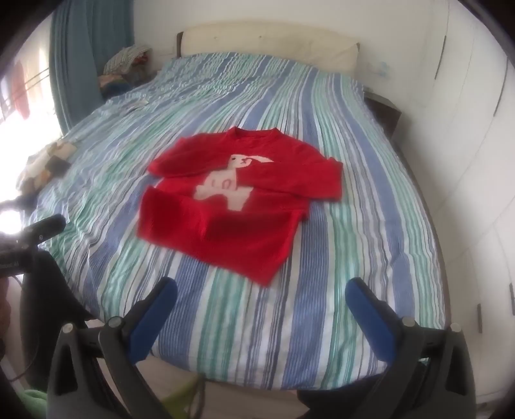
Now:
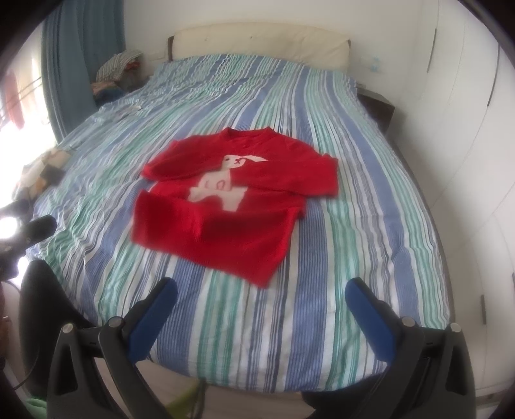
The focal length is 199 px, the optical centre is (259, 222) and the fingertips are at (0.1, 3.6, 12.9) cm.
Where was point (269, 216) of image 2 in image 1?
[273, 217]
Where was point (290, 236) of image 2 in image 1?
[292, 238]
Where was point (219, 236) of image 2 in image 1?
[223, 235]
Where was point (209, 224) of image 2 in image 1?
[214, 223]
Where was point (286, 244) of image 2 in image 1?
[289, 246]
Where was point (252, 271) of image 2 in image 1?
[255, 270]
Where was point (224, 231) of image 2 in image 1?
[228, 231]
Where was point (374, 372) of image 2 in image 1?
[369, 374]
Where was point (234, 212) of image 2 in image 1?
[239, 211]
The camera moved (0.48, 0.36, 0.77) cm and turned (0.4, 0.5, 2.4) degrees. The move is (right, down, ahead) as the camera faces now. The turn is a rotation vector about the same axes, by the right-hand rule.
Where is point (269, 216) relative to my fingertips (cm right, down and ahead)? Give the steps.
Match in image 1: (273, 217)
Lens distortion: small
Without the rotation = (273, 217) rotated by (-0.4, -0.5, -2.4) degrees = (271, 218)
Shift in x = 271 - 269 = 2 px, too small to triangulate
Depth by eye ≈ 34.2 cm
Right of the camera = (x - centre x) · depth / focal length = (269 - 259) · 34.2 / 199 = 1.7 cm
Down from the camera = (y - centre y) · depth / focal length = (216 - 222) · 34.2 / 199 = -1.0 cm
Offset = (right, down, depth) - fingertips = (1.7, -1.0, 34.2) - (0.1, 3.6, 12.9) = (1.6, -4.6, 21.3) cm
Between the fingers? no
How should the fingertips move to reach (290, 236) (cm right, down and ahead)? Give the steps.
Match in image 1: (292, 238)
Lens distortion: small
Without the rotation = (292, 238) rotated by (-0.4, -0.5, -2.4) degrees = (291, 238)
Shift in y = 238 - 236 = 2 px, too small to triangulate
Depth by eye ≈ 31.6 cm
Right of the camera = (x - centre x) · depth / focal length = (290 - 259) · 31.6 / 199 = 4.9 cm
Down from the camera = (y - centre y) · depth / focal length = (236 - 222) · 31.6 / 199 = 2.2 cm
Offset = (right, down, depth) - fingertips = (4.9, 2.2, 31.6) - (0.1, 3.6, 12.9) = (4.8, -1.4, 18.7) cm
Between the fingers? no
